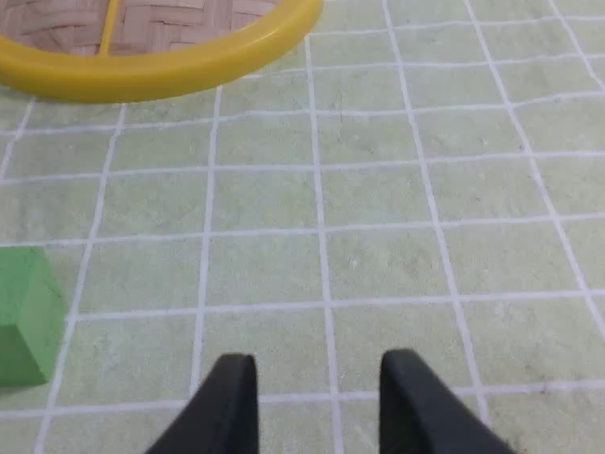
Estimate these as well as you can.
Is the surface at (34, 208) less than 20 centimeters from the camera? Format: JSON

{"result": false}

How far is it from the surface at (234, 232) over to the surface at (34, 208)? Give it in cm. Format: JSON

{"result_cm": 9.2}

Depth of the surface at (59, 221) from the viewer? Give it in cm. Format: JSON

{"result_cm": 31.4}

